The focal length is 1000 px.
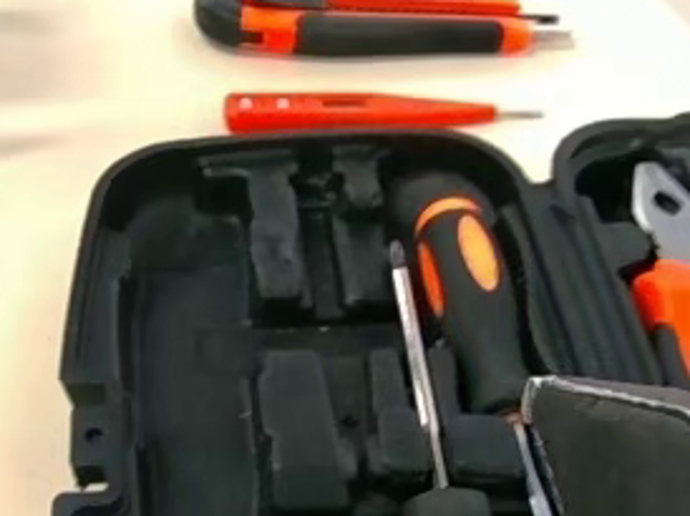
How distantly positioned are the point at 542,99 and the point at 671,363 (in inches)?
6.53

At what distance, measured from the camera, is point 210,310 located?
30.6 centimetres

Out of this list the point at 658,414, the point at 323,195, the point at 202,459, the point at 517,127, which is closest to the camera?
the point at 658,414

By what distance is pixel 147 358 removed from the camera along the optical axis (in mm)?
290

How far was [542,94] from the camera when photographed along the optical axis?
16.88 inches

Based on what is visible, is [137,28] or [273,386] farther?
[137,28]

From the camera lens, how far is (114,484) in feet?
0.788

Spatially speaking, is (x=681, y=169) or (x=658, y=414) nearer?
(x=658, y=414)

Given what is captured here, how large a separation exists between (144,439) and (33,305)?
79 millimetres

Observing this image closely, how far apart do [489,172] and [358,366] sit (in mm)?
90

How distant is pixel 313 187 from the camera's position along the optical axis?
1.118ft

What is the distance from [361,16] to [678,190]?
0.502ft

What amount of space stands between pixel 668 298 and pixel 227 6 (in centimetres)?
21.9

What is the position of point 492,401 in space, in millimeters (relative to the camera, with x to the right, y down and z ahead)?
(39, 39, 276)

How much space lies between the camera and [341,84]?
0.423m

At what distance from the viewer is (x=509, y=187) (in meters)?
0.337

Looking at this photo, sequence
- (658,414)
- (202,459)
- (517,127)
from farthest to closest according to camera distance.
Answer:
(517,127) → (202,459) → (658,414)

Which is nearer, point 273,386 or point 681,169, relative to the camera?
point 273,386

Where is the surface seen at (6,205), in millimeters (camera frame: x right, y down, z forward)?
(-122, -20, 354)

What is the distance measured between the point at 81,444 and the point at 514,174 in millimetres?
165

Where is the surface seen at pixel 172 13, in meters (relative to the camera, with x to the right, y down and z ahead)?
(-0.078, -0.109, 0.456)

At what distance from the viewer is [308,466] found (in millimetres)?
255

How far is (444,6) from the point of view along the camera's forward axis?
1.467 feet
